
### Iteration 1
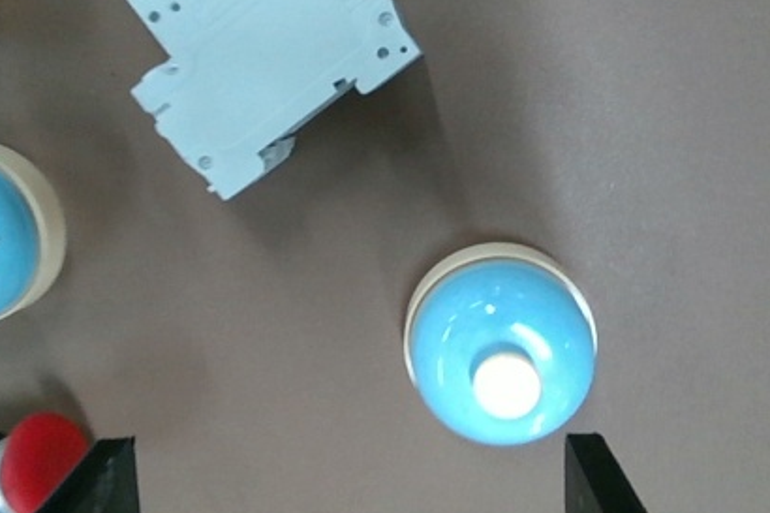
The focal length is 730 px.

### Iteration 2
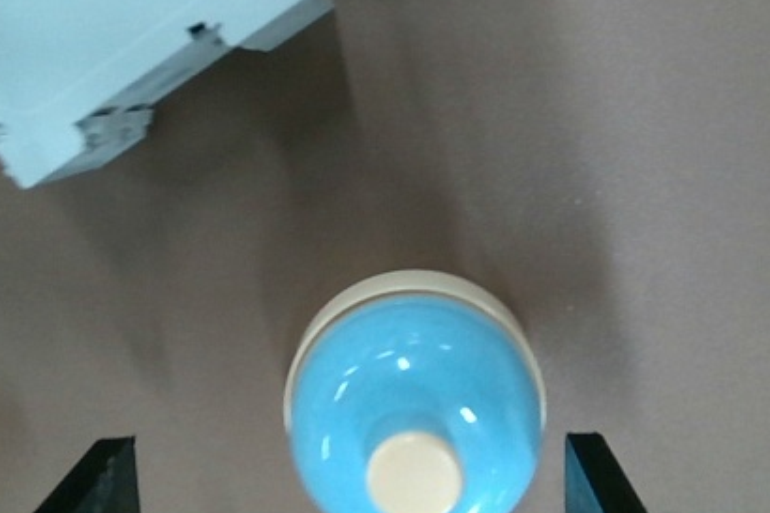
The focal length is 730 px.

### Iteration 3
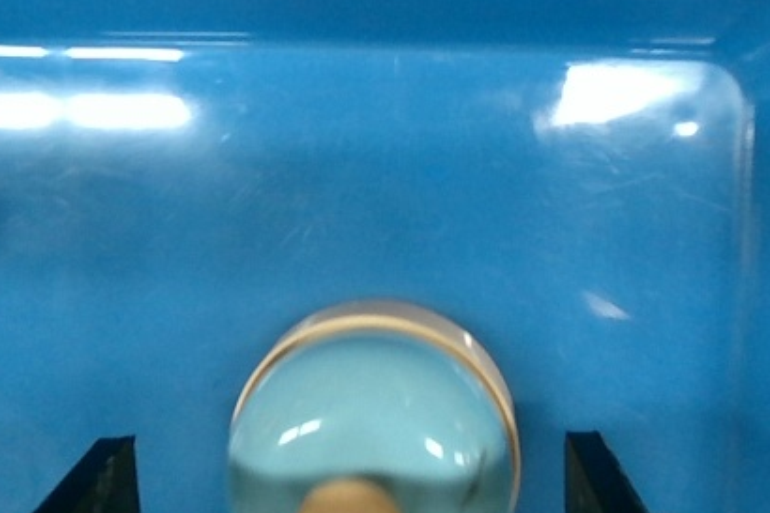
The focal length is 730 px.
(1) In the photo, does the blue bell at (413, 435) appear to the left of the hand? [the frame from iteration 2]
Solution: No.
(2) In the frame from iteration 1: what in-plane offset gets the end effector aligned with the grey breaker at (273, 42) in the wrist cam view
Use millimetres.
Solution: 24mm to the left, then 94mm up.
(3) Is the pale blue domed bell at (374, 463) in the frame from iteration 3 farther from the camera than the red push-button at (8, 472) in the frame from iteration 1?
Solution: No.
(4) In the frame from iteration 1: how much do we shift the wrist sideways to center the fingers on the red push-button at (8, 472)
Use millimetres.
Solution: 116mm to the left.
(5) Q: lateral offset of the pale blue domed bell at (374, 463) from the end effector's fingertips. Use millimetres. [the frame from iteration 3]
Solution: 6mm to the right.
